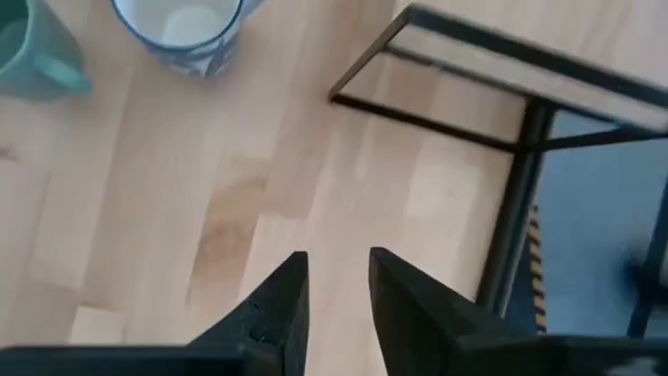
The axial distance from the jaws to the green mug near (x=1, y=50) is 251 mm.
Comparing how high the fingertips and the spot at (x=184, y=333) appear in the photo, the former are higher.
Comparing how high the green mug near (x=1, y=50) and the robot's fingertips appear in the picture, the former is higher.
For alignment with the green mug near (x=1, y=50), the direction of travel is left.
